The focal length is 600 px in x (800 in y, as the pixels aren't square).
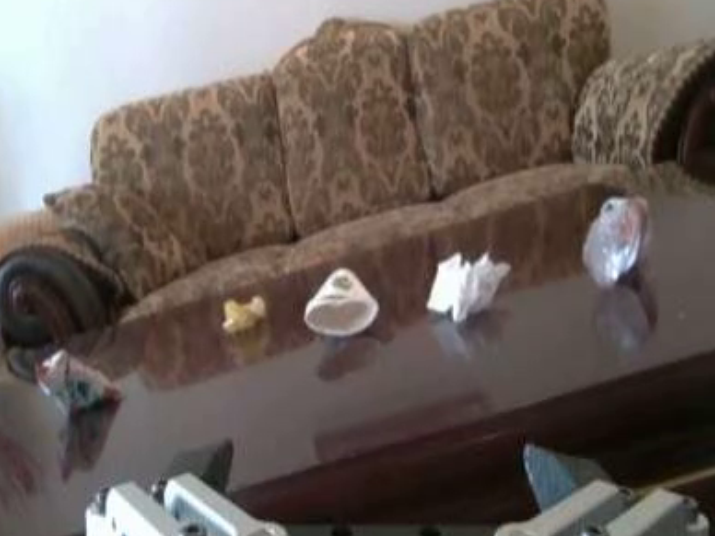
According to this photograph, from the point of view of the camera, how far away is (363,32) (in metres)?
2.335

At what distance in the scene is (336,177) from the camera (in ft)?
7.433

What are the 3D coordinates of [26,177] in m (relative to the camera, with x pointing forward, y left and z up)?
(2.574, 1.451, 0.298)

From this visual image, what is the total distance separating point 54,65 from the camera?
252.2 cm

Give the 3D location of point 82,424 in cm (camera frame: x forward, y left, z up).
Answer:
(77.5, 36.2, -15.4)

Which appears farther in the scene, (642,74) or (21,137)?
(21,137)

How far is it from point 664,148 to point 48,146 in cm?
237.5

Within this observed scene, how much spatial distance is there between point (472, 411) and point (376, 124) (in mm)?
1812

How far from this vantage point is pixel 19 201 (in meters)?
2.584

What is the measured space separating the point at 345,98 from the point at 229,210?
0.547 m

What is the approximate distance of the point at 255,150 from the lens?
228.4cm

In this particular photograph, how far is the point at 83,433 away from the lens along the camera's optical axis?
2.439ft

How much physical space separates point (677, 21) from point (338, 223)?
1.608 m

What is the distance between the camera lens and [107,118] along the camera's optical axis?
7.541 ft

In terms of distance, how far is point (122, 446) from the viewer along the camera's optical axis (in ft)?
2.190

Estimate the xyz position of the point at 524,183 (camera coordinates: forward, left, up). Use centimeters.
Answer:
(191.6, -53.0, 20.3)

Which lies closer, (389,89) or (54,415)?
(54,415)

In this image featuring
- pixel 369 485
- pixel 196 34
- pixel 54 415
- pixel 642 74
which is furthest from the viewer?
pixel 196 34

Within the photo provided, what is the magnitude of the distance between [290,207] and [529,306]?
1619mm

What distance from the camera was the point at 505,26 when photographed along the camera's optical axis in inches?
88.79

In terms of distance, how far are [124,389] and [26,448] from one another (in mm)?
144

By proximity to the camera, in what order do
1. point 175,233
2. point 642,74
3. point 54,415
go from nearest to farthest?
point 54,415, point 642,74, point 175,233
